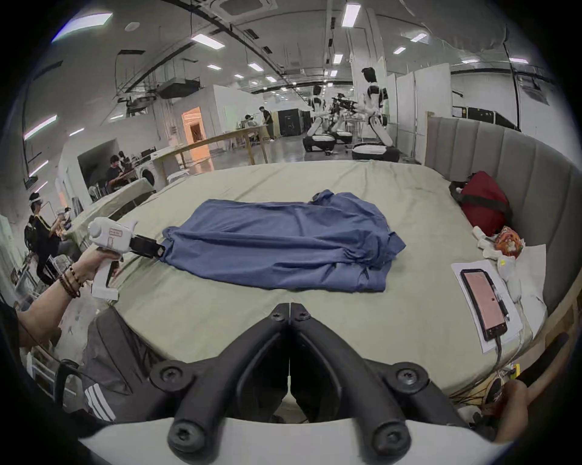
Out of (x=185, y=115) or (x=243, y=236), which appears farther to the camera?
(x=185, y=115)

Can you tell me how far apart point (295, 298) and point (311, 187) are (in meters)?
0.482

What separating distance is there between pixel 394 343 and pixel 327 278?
0.156 m

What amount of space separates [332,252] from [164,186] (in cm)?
296.3

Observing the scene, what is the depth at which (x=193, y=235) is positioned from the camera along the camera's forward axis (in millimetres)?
423

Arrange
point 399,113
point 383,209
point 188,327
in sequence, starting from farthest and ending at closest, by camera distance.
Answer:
point 399,113 > point 383,209 > point 188,327

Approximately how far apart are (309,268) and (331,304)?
8.0 cm

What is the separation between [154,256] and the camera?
37.5 cm

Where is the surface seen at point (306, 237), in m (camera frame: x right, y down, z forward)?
(0.032, 0.010, 0.370)

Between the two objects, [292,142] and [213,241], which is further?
[292,142]

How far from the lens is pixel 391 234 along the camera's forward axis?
0.976ft

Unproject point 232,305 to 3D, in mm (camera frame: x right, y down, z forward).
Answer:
(-102, 125, 269)

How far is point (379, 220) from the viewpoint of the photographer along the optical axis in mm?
399

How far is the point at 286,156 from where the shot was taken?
11.930 ft

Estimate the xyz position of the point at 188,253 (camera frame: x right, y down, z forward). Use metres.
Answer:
(-0.261, 0.052, 0.384)

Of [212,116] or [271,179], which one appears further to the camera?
[212,116]

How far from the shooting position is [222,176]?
102.0cm

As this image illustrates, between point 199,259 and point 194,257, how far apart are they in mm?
22

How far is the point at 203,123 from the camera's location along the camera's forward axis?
5.609 m

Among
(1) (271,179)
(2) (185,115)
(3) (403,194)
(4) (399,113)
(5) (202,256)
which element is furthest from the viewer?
(2) (185,115)

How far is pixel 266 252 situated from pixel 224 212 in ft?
0.891

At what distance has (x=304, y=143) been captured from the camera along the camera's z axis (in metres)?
3.478

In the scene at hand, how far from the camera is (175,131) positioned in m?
5.660
